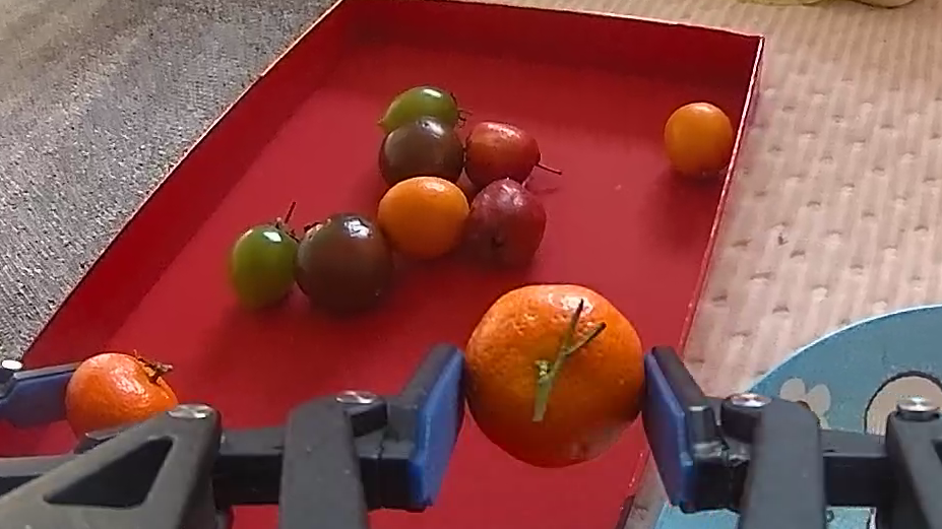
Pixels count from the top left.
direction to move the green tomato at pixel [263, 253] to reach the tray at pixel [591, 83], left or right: right
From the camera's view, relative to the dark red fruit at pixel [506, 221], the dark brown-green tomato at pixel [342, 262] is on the left.
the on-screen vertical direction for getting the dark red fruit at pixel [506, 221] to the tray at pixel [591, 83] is up
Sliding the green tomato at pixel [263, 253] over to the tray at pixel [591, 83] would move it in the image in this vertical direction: up.
